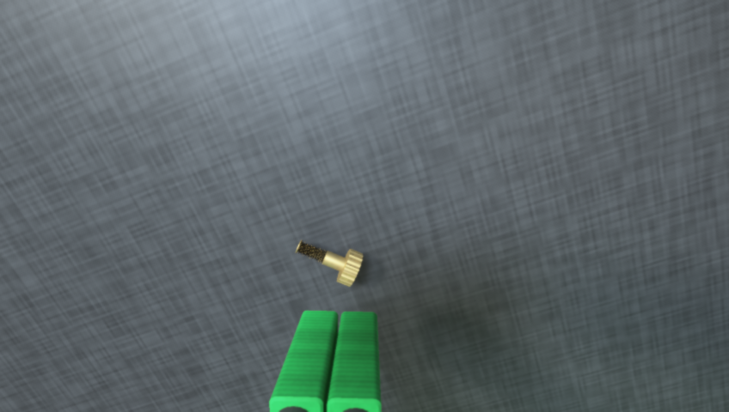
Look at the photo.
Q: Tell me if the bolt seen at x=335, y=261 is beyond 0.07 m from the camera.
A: Yes.
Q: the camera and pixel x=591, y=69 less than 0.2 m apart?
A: Yes.
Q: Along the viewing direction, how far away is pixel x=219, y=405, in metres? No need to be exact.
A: 0.16
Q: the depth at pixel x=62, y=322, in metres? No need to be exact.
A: 0.14
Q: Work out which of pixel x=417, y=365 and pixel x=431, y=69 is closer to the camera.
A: pixel x=431, y=69
